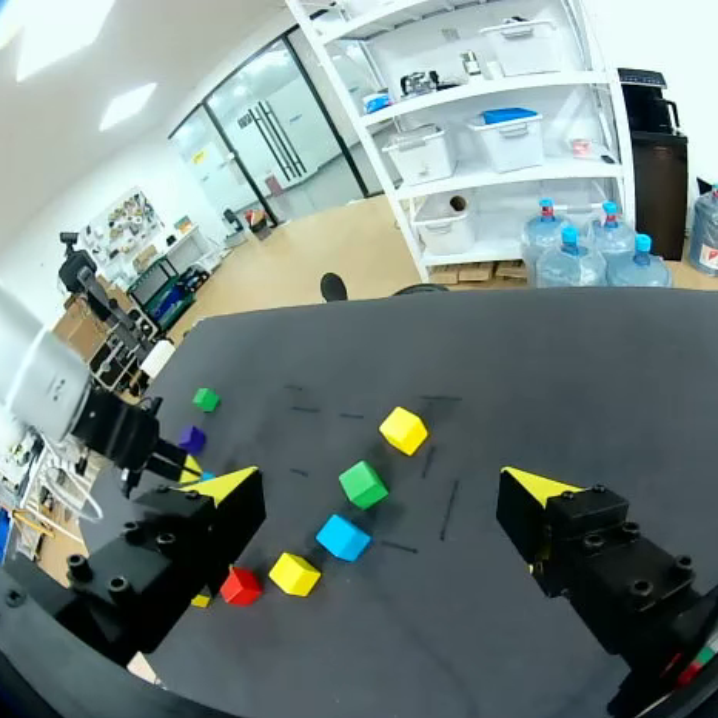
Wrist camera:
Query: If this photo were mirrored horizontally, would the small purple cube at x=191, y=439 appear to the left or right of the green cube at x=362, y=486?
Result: Right.
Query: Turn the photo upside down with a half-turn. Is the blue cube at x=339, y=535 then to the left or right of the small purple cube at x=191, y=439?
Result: Left.
